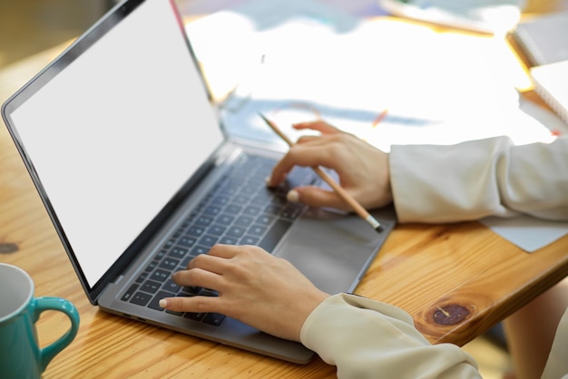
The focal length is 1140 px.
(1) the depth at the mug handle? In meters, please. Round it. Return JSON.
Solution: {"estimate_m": 0.94}
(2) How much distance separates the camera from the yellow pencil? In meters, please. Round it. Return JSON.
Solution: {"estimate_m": 1.13}
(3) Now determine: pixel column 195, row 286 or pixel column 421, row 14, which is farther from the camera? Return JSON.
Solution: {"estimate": "pixel column 421, row 14"}
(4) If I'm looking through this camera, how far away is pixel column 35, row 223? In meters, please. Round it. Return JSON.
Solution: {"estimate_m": 1.14}
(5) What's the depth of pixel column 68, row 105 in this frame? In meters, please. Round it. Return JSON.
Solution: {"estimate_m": 1.02}
